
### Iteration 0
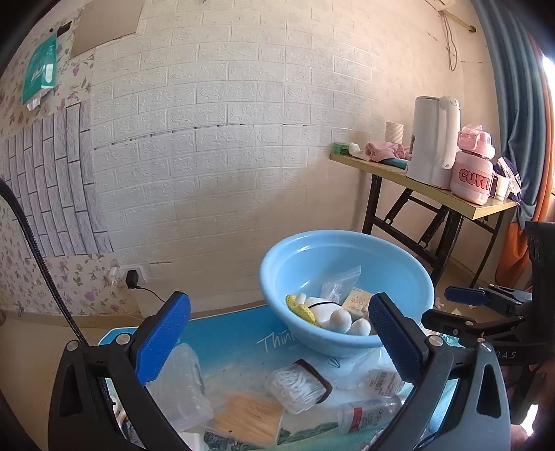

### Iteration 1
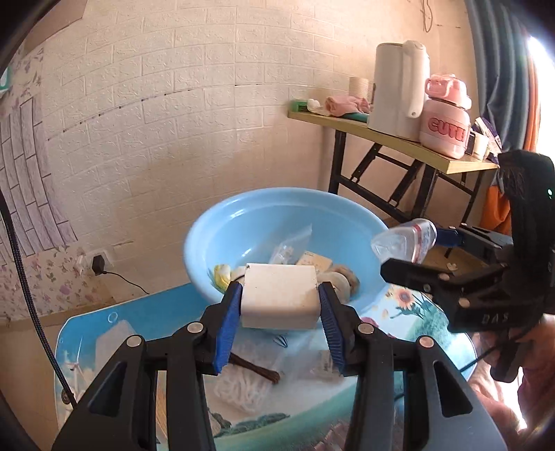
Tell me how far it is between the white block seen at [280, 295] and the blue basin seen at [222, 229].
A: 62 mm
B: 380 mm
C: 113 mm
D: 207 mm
D
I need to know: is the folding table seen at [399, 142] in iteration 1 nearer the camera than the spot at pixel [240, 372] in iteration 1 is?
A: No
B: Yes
A
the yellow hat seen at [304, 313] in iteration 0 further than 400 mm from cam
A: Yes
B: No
B
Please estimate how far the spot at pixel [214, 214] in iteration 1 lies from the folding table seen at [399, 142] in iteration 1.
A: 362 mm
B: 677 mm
A
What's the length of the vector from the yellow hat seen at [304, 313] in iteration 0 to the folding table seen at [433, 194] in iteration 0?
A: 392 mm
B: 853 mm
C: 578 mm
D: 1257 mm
A
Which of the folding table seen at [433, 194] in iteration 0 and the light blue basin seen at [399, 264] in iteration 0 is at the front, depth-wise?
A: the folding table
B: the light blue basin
B
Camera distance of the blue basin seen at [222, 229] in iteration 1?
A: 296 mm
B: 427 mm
A
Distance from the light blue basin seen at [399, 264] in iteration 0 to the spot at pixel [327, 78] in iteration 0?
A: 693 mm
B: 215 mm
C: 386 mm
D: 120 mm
A
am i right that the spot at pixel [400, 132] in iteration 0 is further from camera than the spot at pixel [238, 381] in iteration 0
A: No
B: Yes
B
